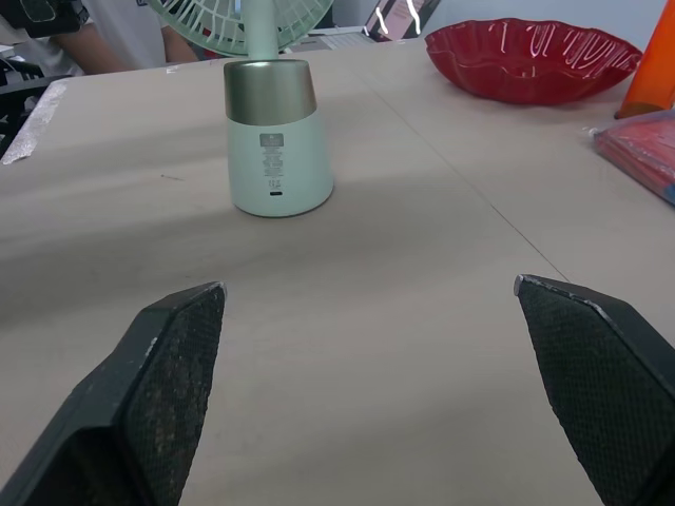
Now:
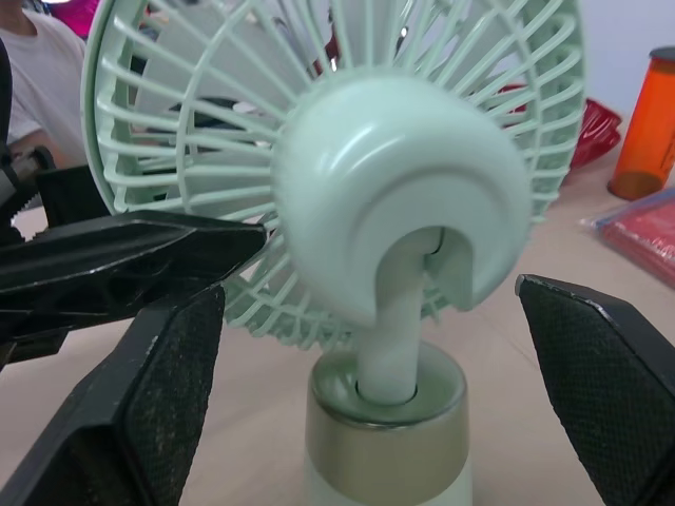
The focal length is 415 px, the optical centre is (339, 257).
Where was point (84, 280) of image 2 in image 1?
out of view
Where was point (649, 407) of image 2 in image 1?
on the gripper
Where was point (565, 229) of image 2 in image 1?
[564, 138]
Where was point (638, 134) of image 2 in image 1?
[651, 55]
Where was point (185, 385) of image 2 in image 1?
on the gripper
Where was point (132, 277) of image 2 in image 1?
out of view
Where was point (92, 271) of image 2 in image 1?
out of view
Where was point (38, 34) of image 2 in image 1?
out of view
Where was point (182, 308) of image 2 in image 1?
on the gripper
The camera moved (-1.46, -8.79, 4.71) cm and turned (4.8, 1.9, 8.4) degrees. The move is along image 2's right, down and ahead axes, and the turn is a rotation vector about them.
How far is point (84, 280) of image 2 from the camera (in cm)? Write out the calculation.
Same point in image 1: out of view, so can't triangulate
Depth by eye ≈ 8.8 cm
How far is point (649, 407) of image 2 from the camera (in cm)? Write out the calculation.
Same point in image 1: it moves with the camera, so can't triangulate
Depth by eye ≈ 6.0 cm
